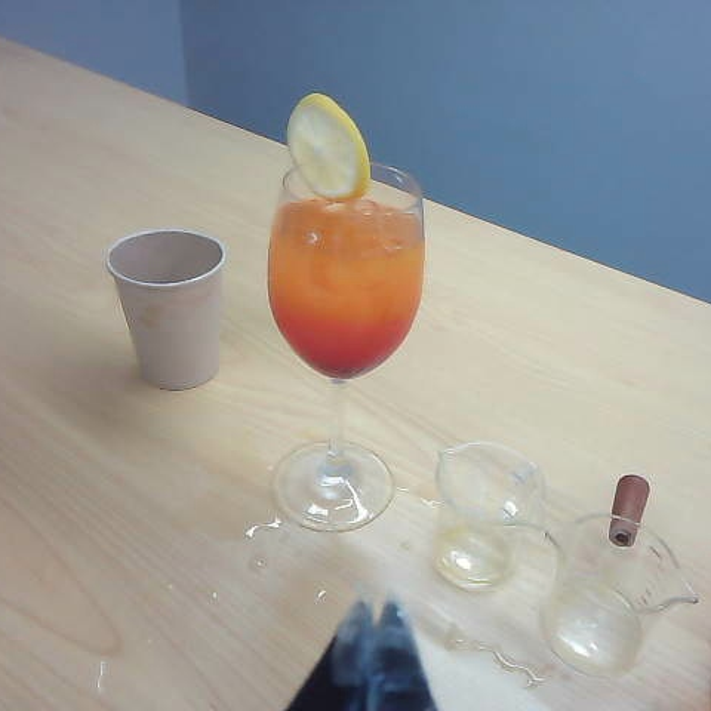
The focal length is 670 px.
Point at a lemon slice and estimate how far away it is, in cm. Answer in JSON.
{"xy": [325, 141], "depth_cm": 32.5}
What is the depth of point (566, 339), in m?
0.600
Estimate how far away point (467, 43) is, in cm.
122.7
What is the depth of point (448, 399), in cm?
51.3
